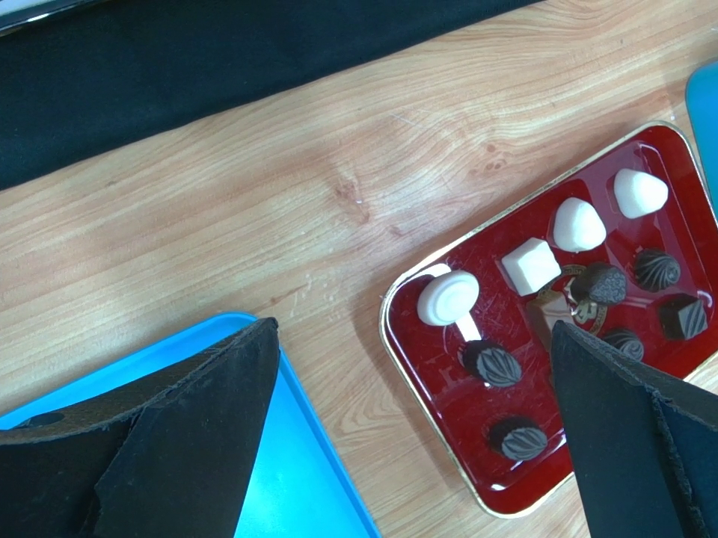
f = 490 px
How far must I push the gripper forward so the fingertips line up with the glossy red tray seen at (464, 404)? Roughly is fine.
Approximately 5 cm.
Please report the left/right offset of the blue plastic tray seen at (304, 503) from the gripper. Roughly is fine.
6 cm to the left.
For this image, determine the depth of the blue plastic tray seen at (304, 503). Roughly is fine.
Approximately 27 cm.
How far must I translate sideways so my jaws align with the glossy red tray seen at (464, 404)? Roughly is fine.
3 cm to the right.
